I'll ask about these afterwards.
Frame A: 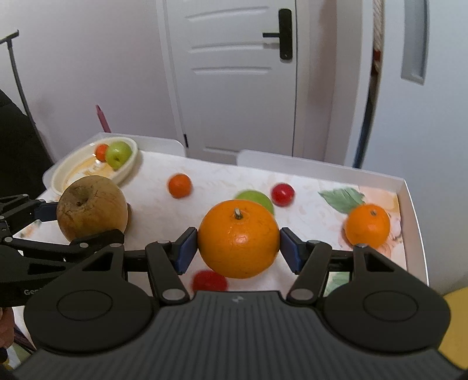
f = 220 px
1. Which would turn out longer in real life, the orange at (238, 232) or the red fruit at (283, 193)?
the orange
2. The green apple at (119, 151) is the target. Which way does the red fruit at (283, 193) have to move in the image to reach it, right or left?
left
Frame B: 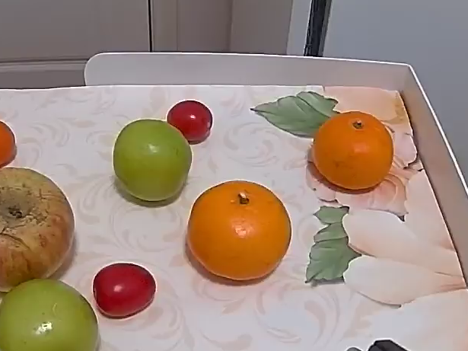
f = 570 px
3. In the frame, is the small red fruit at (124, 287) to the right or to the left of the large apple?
right
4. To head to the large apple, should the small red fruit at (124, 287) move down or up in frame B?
up
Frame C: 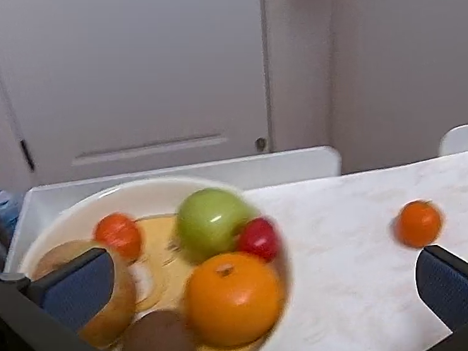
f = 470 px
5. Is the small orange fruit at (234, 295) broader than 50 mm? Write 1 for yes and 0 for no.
1
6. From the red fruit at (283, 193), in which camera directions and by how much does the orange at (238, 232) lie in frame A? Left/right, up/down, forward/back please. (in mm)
61 mm to the left, then 12 mm down, then 164 mm back
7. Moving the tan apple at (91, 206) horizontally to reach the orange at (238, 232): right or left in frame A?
right
